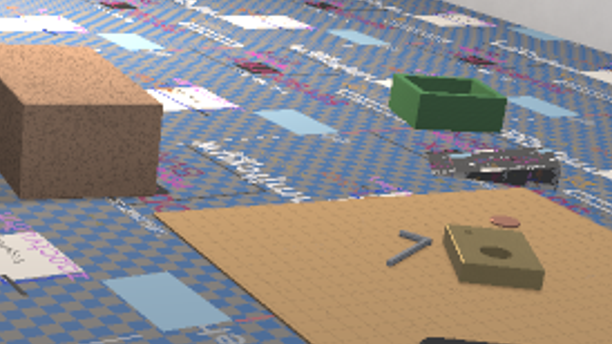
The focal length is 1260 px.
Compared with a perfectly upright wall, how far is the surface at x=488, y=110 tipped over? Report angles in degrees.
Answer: 1°
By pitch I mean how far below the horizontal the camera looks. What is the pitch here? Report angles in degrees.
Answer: 17°
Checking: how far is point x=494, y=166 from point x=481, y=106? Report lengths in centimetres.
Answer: 13.3 centimeters
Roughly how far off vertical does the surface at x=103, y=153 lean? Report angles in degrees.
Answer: 0°
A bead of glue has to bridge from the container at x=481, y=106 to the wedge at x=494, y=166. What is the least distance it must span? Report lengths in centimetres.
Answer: 7.0 centimeters
